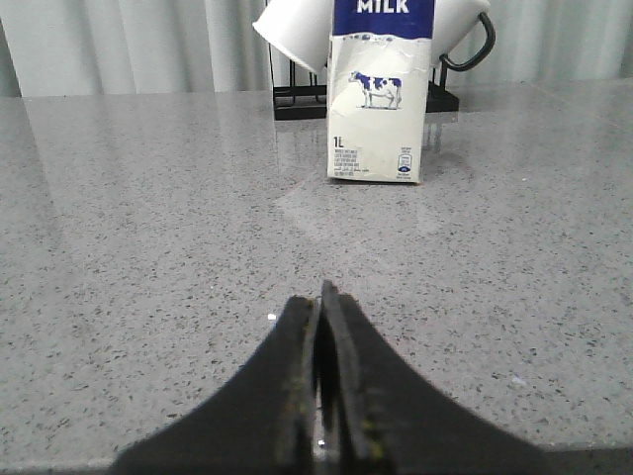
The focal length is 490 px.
| the milk @ (381,37) horizontal side vs hand | Right. |
| forward distance from the gripper tips along the gripper's pointing direction to the milk @ (381,37) | 265 mm. |
| the milk @ (381,37) vertical alignment error from the gripper's centerline, hand camera | Up: 70 mm. |
